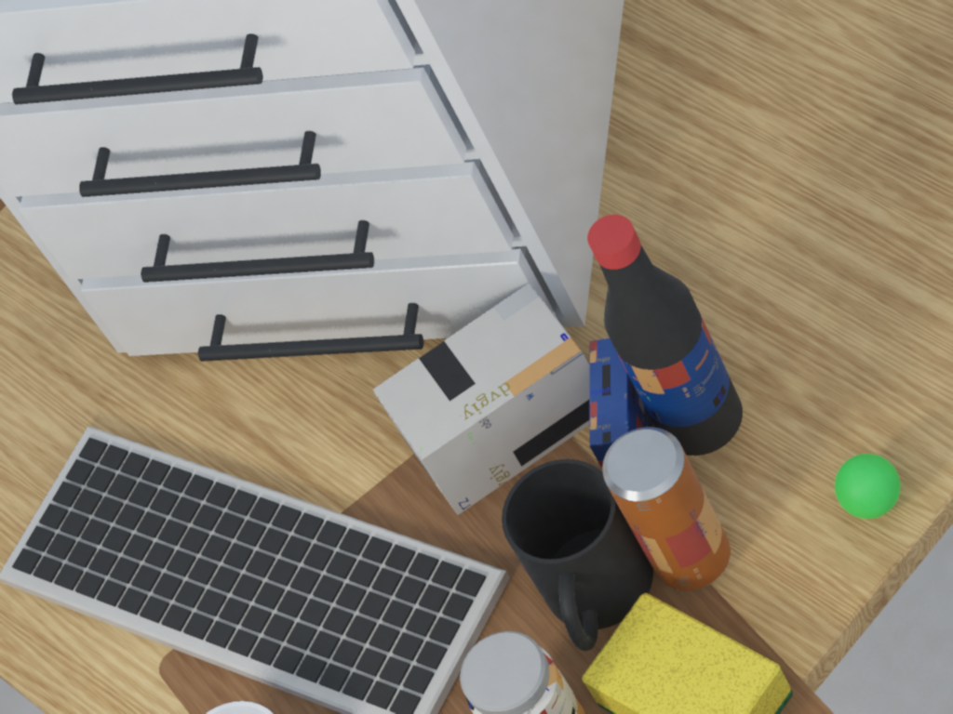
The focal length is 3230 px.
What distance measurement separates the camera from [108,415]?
2.35 m

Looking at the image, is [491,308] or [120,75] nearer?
[120,75]

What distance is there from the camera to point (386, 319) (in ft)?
7.44

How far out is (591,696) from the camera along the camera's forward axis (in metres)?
2.11

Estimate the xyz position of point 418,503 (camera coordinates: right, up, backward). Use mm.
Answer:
(-40, -101, -2230)

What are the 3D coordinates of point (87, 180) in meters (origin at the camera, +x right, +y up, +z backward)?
(-0.254, 0.115, -2.108)

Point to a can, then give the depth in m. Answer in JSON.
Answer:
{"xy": [666, 509], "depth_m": 2.036}

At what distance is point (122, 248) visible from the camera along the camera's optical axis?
2228 millimetres

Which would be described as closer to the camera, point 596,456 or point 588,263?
point 596,456

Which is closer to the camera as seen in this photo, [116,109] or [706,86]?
[116,109]

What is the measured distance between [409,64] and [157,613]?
46.2cm

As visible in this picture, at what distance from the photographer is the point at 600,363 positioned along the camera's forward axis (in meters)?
2.16

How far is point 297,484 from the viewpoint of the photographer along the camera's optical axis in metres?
2.27

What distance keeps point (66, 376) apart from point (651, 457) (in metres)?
0.54

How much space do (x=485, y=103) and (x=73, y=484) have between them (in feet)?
1.48

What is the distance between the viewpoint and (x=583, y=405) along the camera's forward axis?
220.1 cm

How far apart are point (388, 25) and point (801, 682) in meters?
0.50

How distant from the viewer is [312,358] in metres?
2.32

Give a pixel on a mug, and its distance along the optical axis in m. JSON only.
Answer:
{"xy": [566, 526], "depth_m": 2.160}
